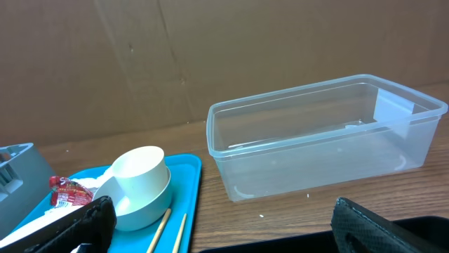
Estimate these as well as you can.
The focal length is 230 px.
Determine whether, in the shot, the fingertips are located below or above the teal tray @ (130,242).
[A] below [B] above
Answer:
[B]
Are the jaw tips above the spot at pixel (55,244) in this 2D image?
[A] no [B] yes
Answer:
[B]
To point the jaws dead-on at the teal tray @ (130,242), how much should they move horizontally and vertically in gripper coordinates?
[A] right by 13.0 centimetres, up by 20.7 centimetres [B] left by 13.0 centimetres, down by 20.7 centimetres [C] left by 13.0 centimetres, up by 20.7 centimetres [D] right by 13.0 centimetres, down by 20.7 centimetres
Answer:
[B]
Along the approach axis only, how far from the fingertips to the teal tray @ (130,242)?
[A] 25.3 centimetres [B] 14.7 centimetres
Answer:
[B]
